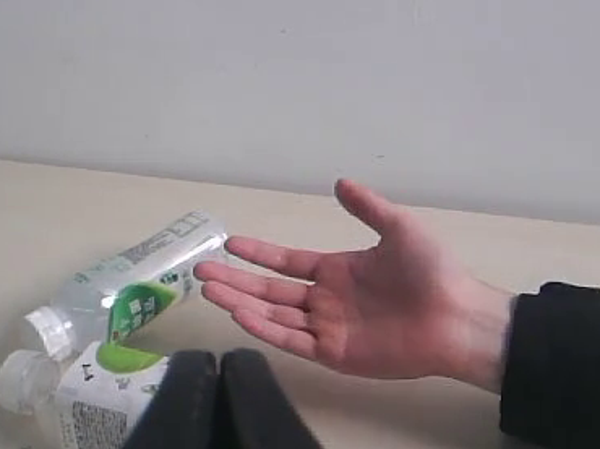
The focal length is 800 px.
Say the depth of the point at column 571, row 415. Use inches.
About 17.0 inches from the camera.

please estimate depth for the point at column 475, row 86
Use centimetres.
About 73.3 centimetres.

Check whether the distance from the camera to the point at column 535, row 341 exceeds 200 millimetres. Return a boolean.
True

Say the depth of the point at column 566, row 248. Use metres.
The depth is 0.721 metres.

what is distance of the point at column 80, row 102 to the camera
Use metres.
The camera is 0.836 metres from the point at column 80, row 102.

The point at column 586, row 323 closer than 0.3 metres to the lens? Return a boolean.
False

